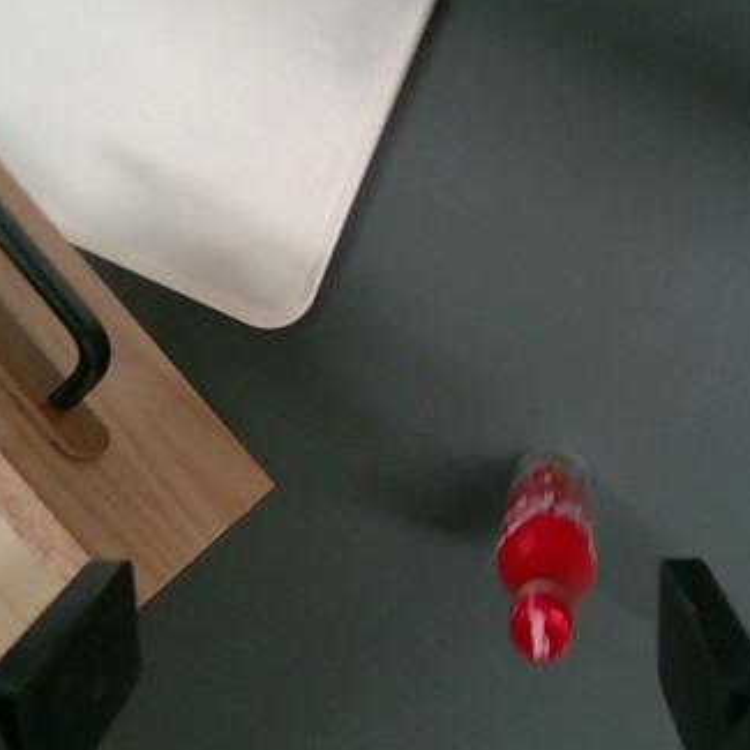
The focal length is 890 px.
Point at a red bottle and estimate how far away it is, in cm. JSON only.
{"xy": [543, 552], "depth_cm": 44.9}
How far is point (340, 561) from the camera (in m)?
0.607
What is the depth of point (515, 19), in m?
0.551
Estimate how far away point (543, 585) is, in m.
0.417
